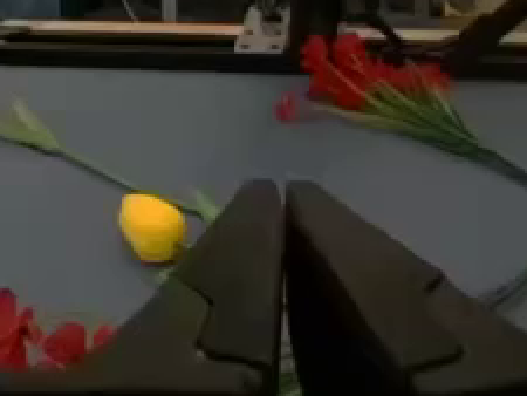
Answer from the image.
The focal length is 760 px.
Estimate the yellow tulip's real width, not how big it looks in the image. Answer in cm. About 3.7 centimeters
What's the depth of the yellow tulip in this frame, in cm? About 43.4 centimeters
